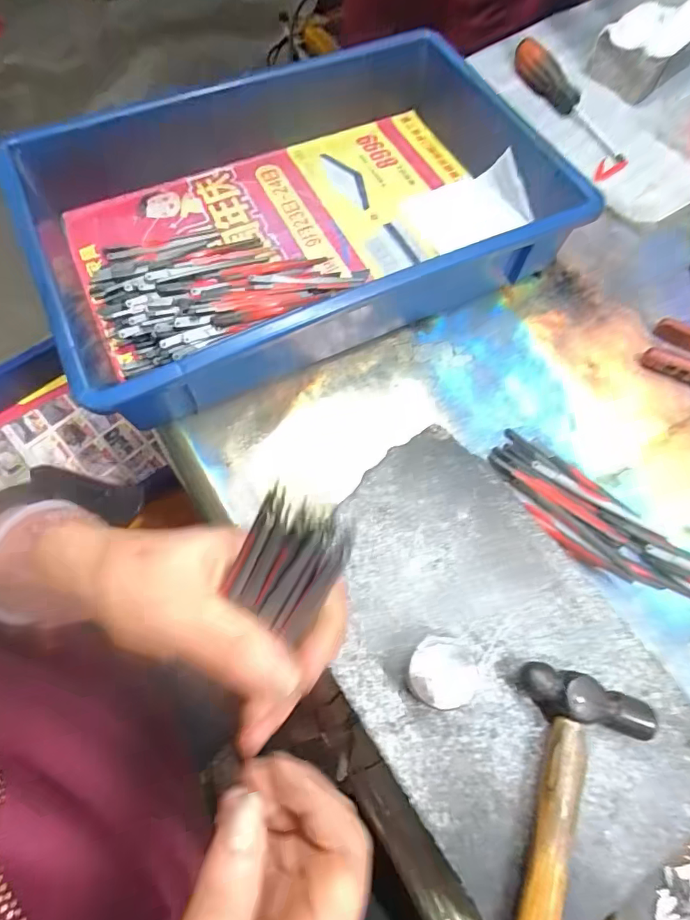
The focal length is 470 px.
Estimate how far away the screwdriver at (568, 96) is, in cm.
52.7
